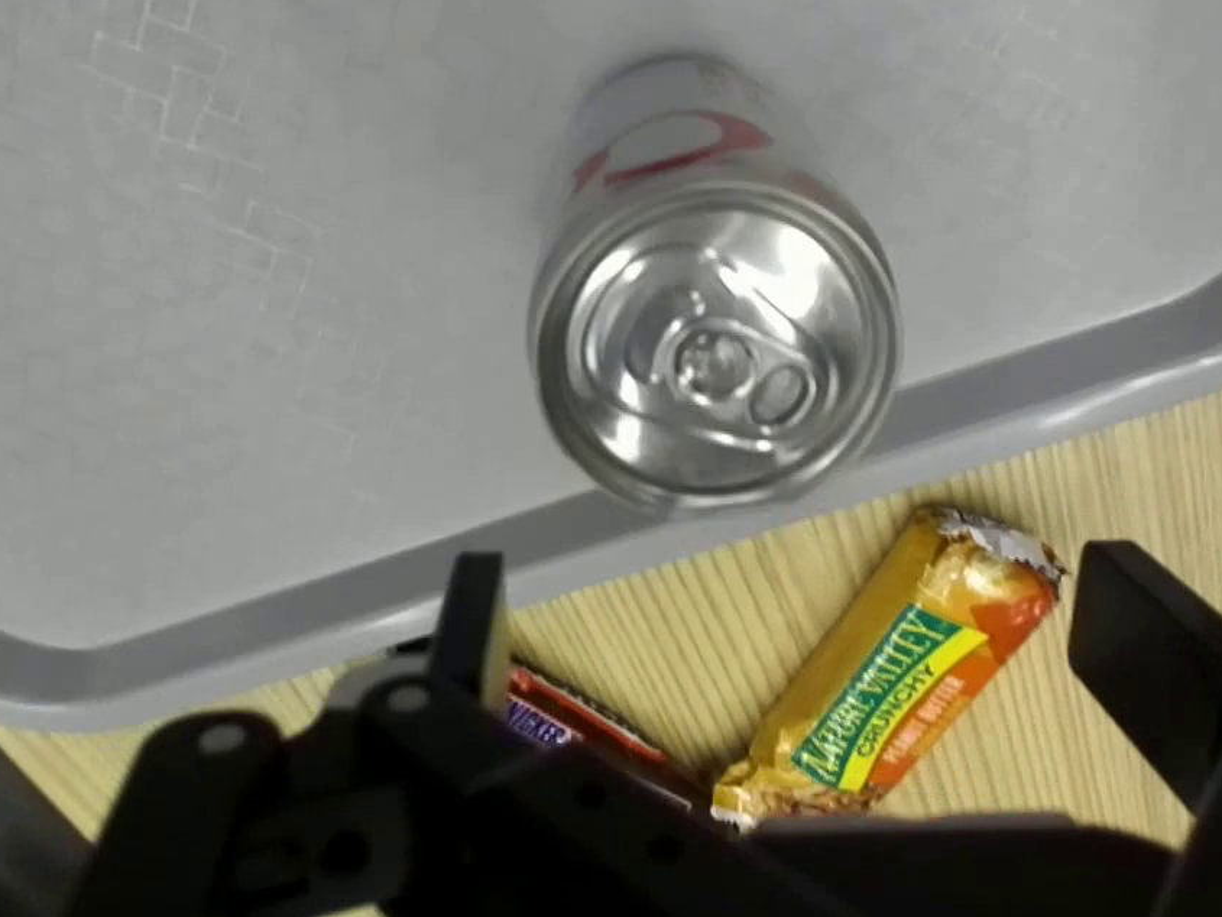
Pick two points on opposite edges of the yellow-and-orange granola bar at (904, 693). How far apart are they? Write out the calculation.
Physical size: about 4.2 cm
Edge pixels: (824, 635), (949, 727)
Size in the image = sqrt((949 - 824)^2 + (727 - 635)^2) = 155 px
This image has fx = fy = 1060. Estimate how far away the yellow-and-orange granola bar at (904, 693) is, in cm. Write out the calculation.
Depth = focal length * physical size / size in the image = 1060 * 4.2 / 155 = 28.7 cm
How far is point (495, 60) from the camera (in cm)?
23.2
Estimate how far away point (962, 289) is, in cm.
26.0
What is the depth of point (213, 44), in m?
0.230
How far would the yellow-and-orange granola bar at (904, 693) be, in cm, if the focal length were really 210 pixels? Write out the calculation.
Depth = focal length * physical size / size in the image = 210 * 4.2 / 155 = 5.7 cm
